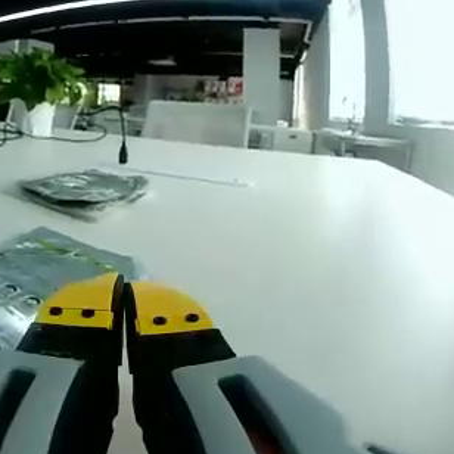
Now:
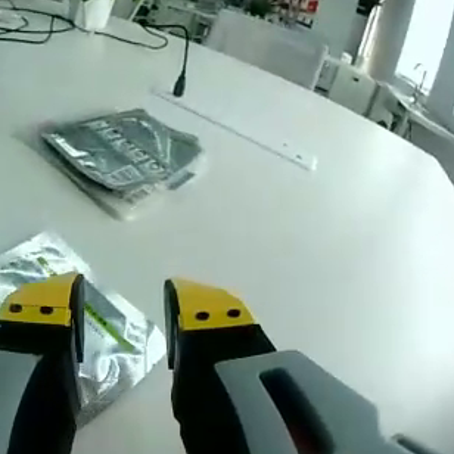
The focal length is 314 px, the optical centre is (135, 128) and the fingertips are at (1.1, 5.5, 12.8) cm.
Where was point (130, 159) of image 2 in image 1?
[94, 190]
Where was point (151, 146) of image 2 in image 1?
[108, 184]
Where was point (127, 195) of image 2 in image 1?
[97, 206]
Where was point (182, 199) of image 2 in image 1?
[140, 209]
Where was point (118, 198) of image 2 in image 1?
[90, 209]
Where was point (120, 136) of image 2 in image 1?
[82, 181]
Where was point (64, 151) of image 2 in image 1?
[41, 191]
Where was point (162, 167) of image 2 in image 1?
[120, 193]
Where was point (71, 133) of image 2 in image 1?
[44, 183]
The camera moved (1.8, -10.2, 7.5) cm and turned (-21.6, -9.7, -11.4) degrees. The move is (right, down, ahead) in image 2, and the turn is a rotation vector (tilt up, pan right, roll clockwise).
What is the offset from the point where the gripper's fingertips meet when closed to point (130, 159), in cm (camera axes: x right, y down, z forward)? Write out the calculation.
In image 1: (94, 190)
Lens distortion: small
Corrected for the turn = (94, 190) rotated by (21.6, 9.7, 11.4) degrees = (148, 67)
Disparity in y = 67 - 159 = -92 px
Pixels from centre = 67 - 128 = -61 px
Depth = (focal length * move down - pixels from centre * move ahead) / disparity = (314 * (-10.2) - (-61) * 7.5) / (-92) = (-3202.8 - (-457.5)) / (-92) = -2745.3 / (-92) = 29.8 cm
Right of the camera = (x - centre x) * depth / focal length = (130 - 135) * 29.8 / 314 = -0.5 cm
Down from the camera = (y - centre y) * depth / focal length = (159 - 128) * 29.8 / 314 = 2.9 cm
Offset = (right, down, depth) - fingertips = (-0.5, 2.9, 29.8) - (1.1, 5.5, 12.8) = (-1.6, -2.6, 17.0) cm
Between the fingers? no
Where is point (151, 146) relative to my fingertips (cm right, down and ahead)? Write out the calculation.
In image 1: (108, 184)
Lens distortion: small
Corrected for the turn = (108, 184) rotated by (21.6, 9.7, 11.4) degrees = (163, 64)
Disparity in y = 64 - 146 = -82 px
Pixels from centre = 64 - 128 = -64 px
Depth = (focal length * move down - pixels from centre * move ahead) / disparity = (314 * (-10.2) - (-64) * 7.5) / (-82) = (-3202.8 - (-480)) / (-82) = -2722.8 / (-82) = 33.2 cm
Right of the camera = (x - centre x) * depth / focal length = (151 - 135) * 33.2 / 314 = 1.7 cm
Down from the camera = (y - centre y) * depth / focal length = (146 - 128) * 33.2 / 314 = 1.9 cm
Offset = (right, down, depth) - fingertips = (1.7, 1.9, 33.2) - (1.1, 5.5, 12.8) = (0.6, -3.6, 20.4) cm
Between the fingers? no
